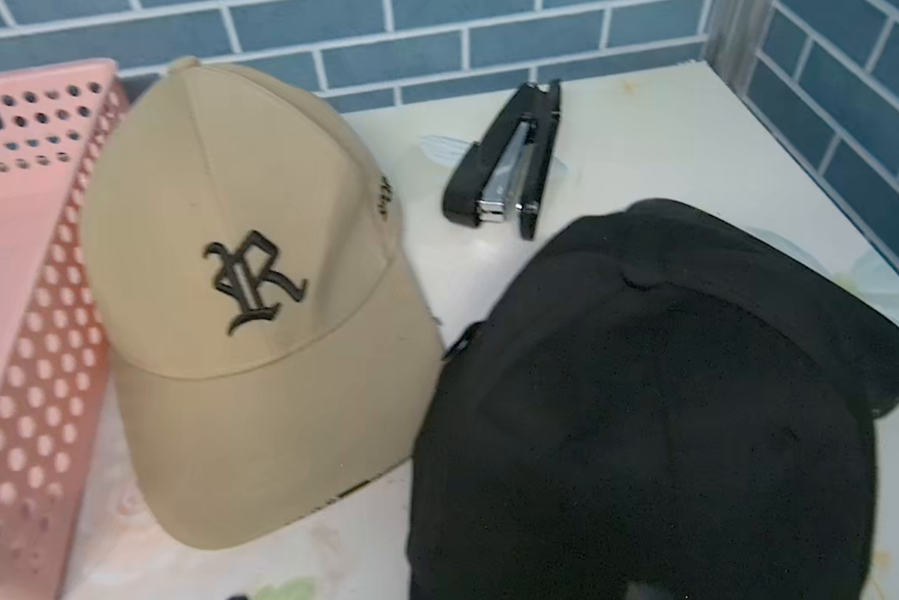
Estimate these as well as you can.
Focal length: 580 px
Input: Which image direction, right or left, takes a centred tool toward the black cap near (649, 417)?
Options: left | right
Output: right
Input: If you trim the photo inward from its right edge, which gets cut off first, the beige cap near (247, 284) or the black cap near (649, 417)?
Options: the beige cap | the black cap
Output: the black cap
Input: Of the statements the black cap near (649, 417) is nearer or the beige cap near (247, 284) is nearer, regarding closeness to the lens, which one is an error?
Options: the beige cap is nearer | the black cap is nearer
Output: the beige cap is nearer
